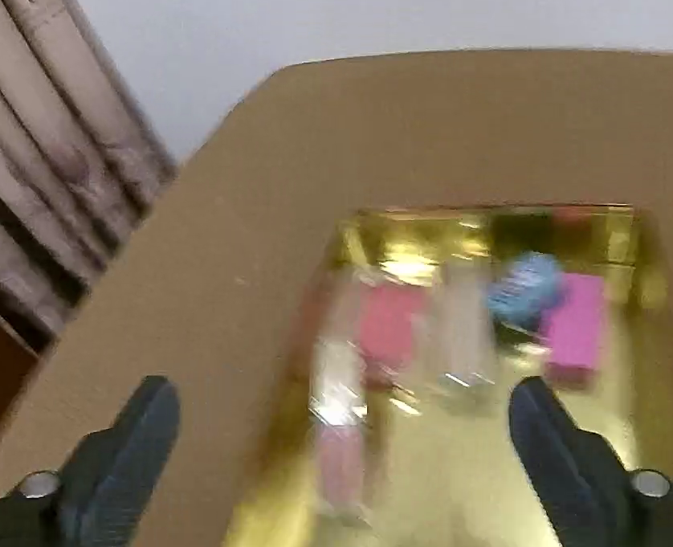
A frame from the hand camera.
1. Please compare the spot at (338, 175) and the spot at (480, 48) and say which is nearer to the camera.
the spot at (338, 175)
2. If I'm looking through this camera, how far away is the spot at (311, 238)? Use m.
roughly 0.362 m
3. What's the camera's distance to the spot at (60, 406)? Use m.
roughly 0.323 m
4. Which lies at the greater depth: the spot at (0, 166) or the spot at (238, 135)?
the spot at (0, 166)
5. Please compute the straight-line distance between the spot at (60, 406) and the spot at (238, 135). Use m.
roughly 0.328 m
6. How far from the camera would you say the spot at (55, 451) is? Use m.
roughly 0.296 m
